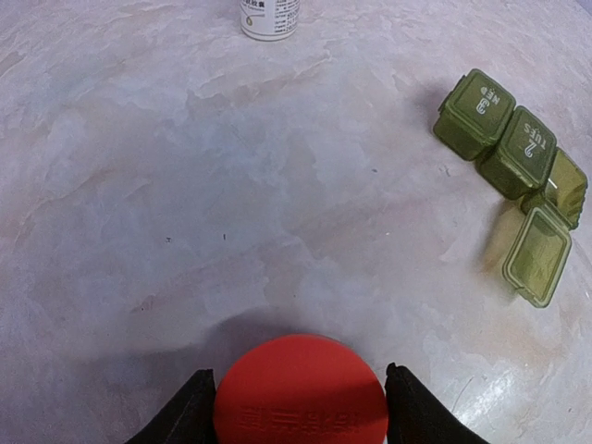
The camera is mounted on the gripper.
the bottle distance from viewpoint = 153 mm
up-down alignment to the bottle, tool frame = up: 117 mm
side offset the bottle = left: 16 mm
